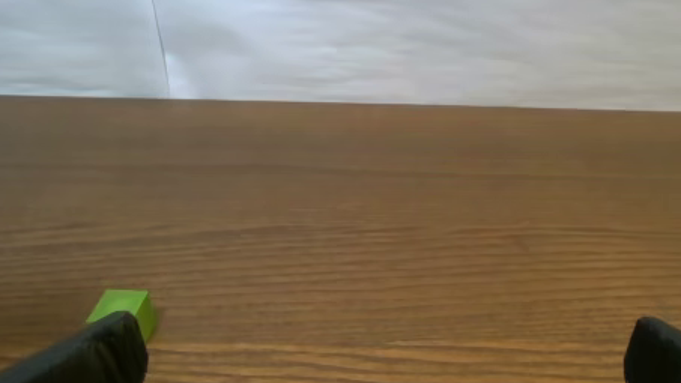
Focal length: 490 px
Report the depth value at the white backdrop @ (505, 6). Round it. 57 cm
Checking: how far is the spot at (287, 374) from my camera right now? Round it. 29 cm
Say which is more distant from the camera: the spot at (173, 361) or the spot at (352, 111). the spot at (352, 111)
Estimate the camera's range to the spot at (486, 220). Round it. 43 cm
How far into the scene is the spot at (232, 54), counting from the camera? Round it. 62 cm
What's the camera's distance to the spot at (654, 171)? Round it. 50 cm
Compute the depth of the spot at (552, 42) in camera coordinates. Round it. 59 cm
